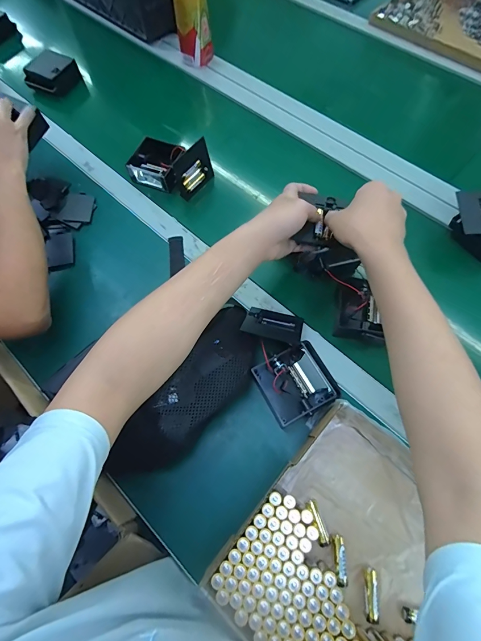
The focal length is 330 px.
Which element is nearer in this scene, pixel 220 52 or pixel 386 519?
pixel 386 519

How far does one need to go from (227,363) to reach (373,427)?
197 mm

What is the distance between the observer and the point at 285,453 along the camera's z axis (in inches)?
17.30

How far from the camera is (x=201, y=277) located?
15.20 inches

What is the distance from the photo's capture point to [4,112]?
52.5 cm

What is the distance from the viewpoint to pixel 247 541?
0.361 metres

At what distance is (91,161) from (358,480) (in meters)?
0.737

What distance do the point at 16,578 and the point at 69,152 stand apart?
70.0 cm

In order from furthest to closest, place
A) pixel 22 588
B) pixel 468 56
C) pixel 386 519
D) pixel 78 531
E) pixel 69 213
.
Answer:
pixel 468 56, pixel 69 213, pixel 386 519, pixel 78 531, pixel 22 588

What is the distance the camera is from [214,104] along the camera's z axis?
2.839ft

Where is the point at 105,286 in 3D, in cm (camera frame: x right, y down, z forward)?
(-23.2, -5.9, 57.5)

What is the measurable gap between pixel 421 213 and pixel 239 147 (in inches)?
22.05

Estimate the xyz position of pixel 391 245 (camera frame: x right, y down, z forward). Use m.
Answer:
(0.163, -0.081, 0.360)

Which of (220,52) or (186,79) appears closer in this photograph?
(186,79)

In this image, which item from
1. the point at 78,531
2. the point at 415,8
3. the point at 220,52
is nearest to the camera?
the point at 78,531

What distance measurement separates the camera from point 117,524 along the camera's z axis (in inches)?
15.04

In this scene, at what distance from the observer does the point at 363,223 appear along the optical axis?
1.285 feet

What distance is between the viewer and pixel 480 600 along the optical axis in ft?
0.661

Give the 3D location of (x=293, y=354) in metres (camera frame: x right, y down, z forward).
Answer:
(0.072, 0.046, 0.456)

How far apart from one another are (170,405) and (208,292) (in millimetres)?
142

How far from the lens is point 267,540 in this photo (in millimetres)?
359

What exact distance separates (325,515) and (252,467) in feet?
0.341

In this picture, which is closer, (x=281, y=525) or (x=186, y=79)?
(x=281, y=525)
